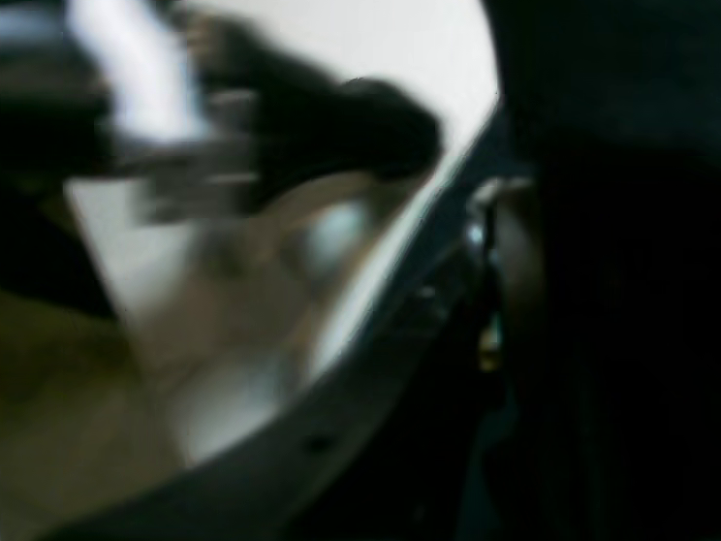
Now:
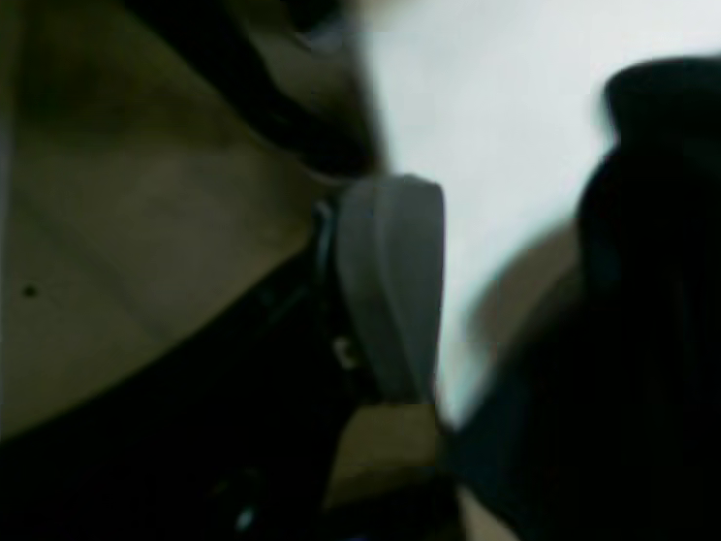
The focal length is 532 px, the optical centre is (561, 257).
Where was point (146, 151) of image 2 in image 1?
[88, 403]
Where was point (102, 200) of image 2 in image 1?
[58, 467]
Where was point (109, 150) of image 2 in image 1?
[52, 416]
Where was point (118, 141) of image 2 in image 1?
[59, 403]
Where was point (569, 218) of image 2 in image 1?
hidden
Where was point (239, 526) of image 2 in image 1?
on the gripper
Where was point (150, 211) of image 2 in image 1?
[107, 459]
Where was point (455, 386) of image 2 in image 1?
hidden
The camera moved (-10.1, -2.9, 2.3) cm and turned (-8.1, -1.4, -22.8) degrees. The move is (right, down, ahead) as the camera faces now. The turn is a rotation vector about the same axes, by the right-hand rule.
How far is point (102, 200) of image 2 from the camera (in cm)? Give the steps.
In image 1: (58, 467)
Lens distortion: too large to triangulate
Estimated depth ≈ 104.6 cm
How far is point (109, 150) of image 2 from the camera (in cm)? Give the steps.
In image 1: (52, 416)
Lens distortion: too large to triangulate
Estimated depth ≈ 107.0 cm
